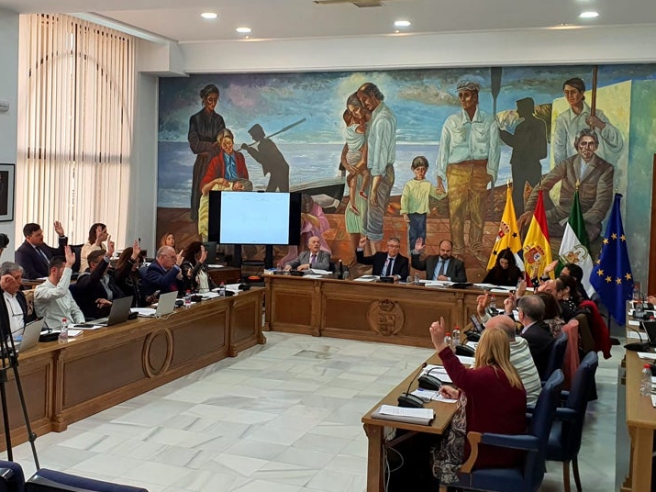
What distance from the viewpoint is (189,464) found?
6.19 meters

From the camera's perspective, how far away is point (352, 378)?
30.0 ft

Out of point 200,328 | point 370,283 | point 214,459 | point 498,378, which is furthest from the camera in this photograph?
point 370,283

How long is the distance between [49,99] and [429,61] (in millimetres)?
5994

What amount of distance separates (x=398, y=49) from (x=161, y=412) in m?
7.57

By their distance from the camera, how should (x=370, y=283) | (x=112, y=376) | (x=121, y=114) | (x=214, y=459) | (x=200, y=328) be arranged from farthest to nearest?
(x=121, y=114)
(x=370, y=283)
(x=200, y=328)
(x=112, y=376)
(x=214, y=459)

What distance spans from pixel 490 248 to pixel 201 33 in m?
5.88

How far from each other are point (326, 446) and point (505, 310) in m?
2.48

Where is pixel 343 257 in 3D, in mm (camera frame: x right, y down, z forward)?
(260, 188, 13464)

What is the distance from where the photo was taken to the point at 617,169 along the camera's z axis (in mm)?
11942

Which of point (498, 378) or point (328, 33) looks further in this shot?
point (328, 33)

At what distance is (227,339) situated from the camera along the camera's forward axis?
9.93m

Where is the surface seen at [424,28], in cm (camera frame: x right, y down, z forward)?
(148, -335, 1194)

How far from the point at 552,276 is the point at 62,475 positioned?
323 inches

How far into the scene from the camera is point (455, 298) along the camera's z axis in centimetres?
1089

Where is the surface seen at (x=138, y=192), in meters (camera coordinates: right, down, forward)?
(-3.43, -0.97, 14.01)

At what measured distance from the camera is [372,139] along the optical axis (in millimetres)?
13132

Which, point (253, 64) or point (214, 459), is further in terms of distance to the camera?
point (253, 64)

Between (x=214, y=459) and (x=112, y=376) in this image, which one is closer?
(x=214, y=459)

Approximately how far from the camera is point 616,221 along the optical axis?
11.2 metres

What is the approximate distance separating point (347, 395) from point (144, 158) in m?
7.43

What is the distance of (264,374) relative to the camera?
918 centimetres

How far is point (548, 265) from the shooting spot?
37.0 ft
